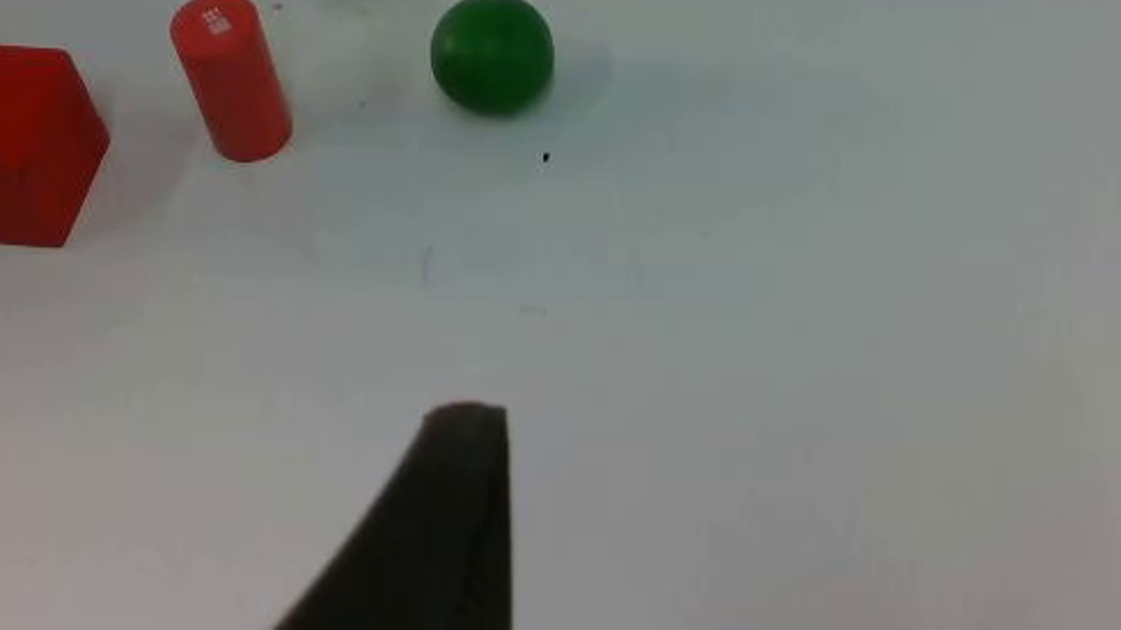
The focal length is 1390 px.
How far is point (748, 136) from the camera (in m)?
0.493
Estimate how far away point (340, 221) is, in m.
0.474
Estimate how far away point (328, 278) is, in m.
0.459
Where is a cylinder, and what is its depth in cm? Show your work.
Location: (216, 28)
Endpoints: (193, 93), (272, 61)
Size in the image = sqrt((272 - 193)^2 + (93 - 61)^2) = 85 px
Real size: about 2.8 cm
Distance = focal length * real size / size in the image = 1390 * 2.8 / 85 = 45.8 cm
